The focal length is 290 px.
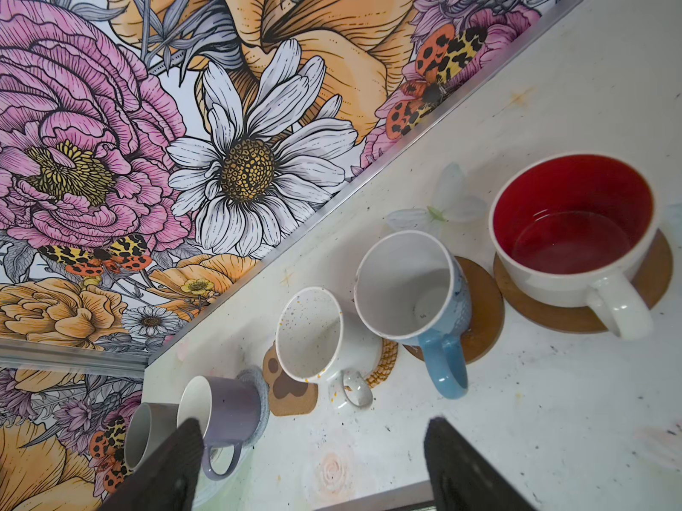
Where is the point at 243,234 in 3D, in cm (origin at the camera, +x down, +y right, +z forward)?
(-3.5, -18.2, 51.2)

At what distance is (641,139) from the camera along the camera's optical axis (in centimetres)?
27.6

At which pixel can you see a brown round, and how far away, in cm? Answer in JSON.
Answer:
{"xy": [484, 310], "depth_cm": 28.4}

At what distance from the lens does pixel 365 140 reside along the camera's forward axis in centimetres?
45.0

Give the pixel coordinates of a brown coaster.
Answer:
(656, 274)

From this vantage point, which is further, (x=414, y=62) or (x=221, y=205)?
(x=221, y=205)

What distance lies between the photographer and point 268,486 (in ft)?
1.191

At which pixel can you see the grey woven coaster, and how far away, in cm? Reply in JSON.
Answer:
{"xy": [262, 388], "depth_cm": 42.2}

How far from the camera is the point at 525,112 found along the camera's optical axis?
345mm

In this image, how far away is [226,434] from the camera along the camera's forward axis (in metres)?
0.356

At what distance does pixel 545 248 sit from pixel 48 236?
2.103ft

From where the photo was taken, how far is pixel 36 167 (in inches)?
12.96

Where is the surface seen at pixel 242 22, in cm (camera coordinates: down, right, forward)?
(-22.6, -10.3, 30.0)

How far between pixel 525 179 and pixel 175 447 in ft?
0.847

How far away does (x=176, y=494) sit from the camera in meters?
0.068

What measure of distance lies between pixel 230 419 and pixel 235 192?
30.9cm

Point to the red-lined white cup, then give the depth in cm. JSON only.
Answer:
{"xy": [576, 230], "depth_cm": 25.9}

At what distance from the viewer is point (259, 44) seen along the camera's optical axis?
1.039 feet

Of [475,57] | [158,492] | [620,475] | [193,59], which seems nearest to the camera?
[158,492]

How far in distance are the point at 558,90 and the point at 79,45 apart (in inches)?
19.25

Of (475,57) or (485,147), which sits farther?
(475,57)
